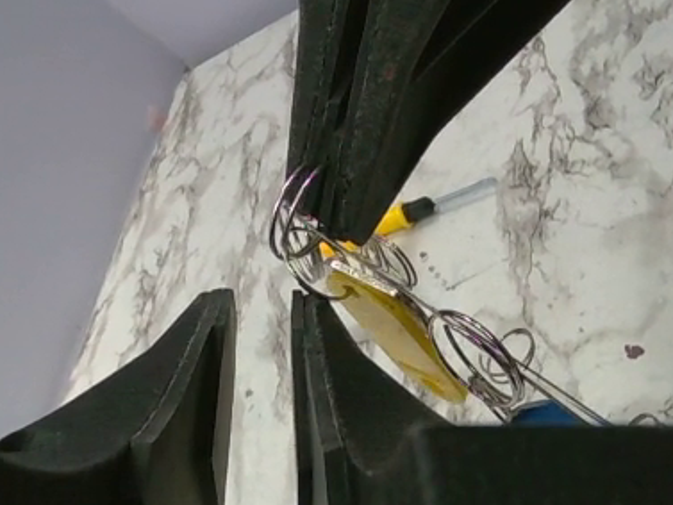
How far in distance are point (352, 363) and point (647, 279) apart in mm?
305

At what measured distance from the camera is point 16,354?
69.1 cm

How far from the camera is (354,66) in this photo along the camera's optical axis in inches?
4.83

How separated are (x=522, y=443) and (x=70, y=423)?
6.1 centimetres

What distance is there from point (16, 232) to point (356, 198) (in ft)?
2.205

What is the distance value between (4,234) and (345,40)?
26.71 inches

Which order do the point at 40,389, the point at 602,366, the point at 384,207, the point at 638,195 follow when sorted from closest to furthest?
the point at 384,207 → the point at 602,366 → the point at 638,195 → the point at 40,389

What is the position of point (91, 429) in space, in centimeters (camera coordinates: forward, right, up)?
(7.7, -2.7, -2.0)

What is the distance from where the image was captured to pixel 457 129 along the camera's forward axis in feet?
1.676

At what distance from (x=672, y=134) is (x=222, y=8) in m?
0.602

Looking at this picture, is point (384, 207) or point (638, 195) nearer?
point (384, 207)

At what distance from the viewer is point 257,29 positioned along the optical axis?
86.5 centimetres

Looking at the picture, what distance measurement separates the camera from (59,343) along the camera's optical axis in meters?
0.729

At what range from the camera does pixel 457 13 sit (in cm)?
12.3

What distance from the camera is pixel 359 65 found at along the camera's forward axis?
11.8 cm

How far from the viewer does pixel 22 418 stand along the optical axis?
2.247 feet

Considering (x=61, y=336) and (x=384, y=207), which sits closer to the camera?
(x=384, y=207)

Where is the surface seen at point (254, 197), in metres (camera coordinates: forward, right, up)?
(0.648, -0.077, 0.052)

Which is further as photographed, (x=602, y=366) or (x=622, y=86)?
(x=622, y=86)

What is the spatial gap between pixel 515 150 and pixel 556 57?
7.6 cm

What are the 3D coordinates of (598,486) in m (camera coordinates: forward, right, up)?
(0.033, 0.012, -0.011)

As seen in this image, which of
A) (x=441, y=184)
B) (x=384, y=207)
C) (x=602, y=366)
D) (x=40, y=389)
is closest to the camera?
(x=384, y=207)

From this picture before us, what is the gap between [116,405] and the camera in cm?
8.5
